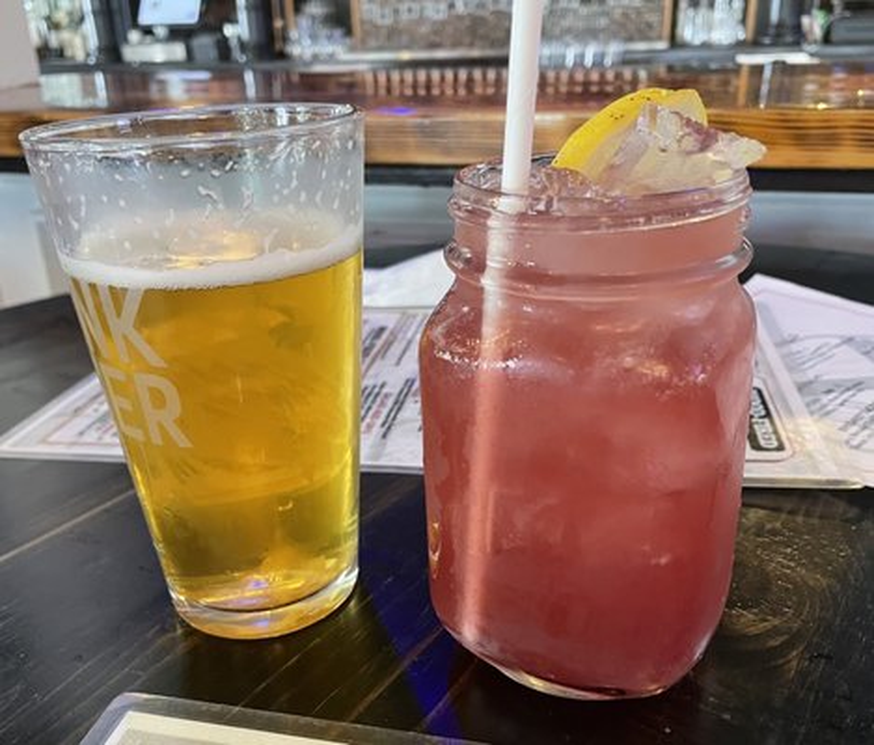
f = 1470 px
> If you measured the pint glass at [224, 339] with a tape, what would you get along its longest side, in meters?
close to 0.146 meters
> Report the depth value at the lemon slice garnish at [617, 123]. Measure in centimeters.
Its depth is about 37.5 centimeters.
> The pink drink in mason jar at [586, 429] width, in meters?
I'd estimate 0.080 meters.
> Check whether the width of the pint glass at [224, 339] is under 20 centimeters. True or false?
true
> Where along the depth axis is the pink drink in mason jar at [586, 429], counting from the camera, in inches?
Estimated at 14.4 inches.
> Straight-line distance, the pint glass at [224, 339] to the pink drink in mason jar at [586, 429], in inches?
Approximately 4.0 inches.
